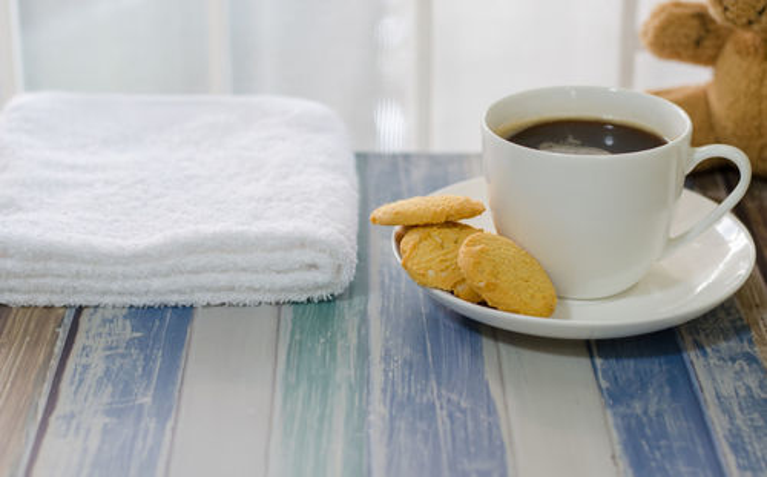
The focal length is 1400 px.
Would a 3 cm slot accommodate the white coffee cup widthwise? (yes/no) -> No
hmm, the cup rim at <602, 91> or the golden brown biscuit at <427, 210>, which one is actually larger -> cup rim
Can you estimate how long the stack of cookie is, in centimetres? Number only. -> 8.0
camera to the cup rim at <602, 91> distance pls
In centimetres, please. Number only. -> 60.9
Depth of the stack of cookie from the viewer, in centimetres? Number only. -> 54.8
